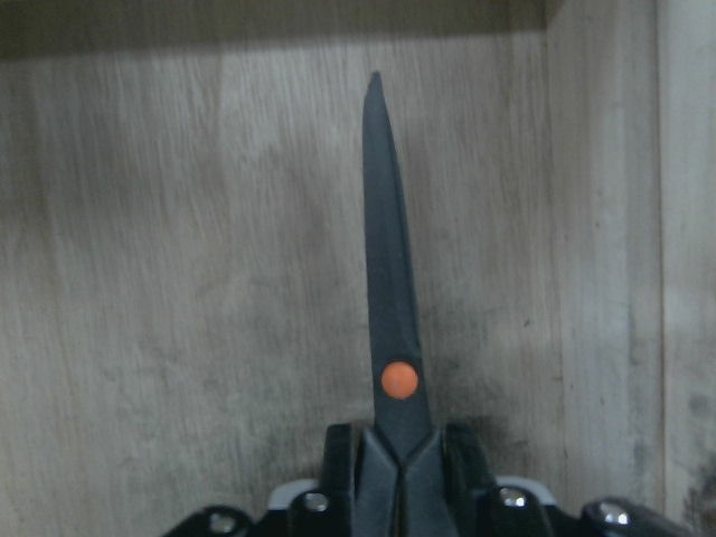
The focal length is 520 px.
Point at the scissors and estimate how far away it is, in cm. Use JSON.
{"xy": [398, 478], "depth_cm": 14.5}
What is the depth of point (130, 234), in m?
0.153
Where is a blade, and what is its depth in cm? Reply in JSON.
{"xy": [404, 427], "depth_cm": 14.5}
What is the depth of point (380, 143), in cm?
14.2
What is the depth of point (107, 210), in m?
0.152
